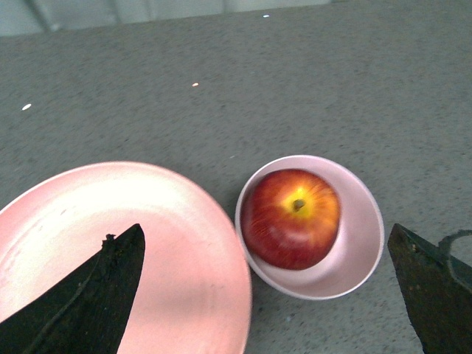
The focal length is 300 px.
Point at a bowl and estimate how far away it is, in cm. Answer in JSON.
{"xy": [352, 258], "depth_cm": 24.8}
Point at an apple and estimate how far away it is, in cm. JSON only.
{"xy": [290, 212], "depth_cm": 21.5}
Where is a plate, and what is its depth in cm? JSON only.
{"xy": [192, 304], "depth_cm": 24.0}
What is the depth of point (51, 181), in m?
0.251
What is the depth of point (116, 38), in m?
0.379
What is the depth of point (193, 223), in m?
0.262
